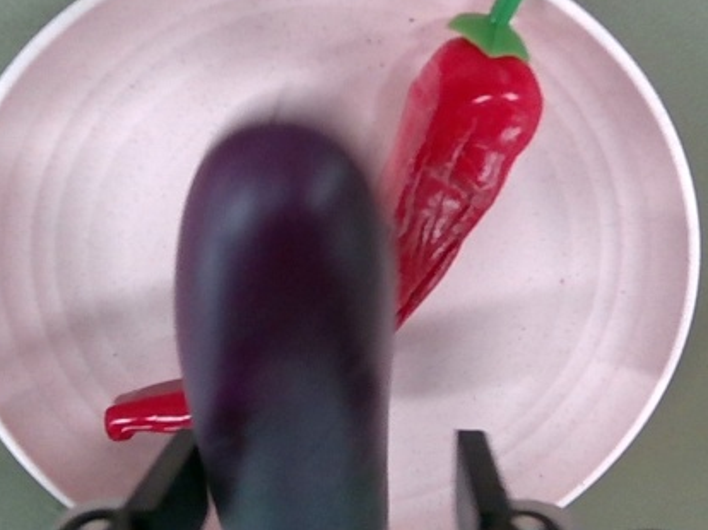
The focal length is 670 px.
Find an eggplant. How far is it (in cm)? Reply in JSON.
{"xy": [286, 279], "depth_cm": 11.5}
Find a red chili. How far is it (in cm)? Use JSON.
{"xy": [472, 110], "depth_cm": 14.9}
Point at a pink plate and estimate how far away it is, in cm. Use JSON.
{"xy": [548, 339], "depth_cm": 20.4}
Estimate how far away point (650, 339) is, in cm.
19.1
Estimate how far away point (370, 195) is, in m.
0.152
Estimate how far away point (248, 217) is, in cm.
11.2
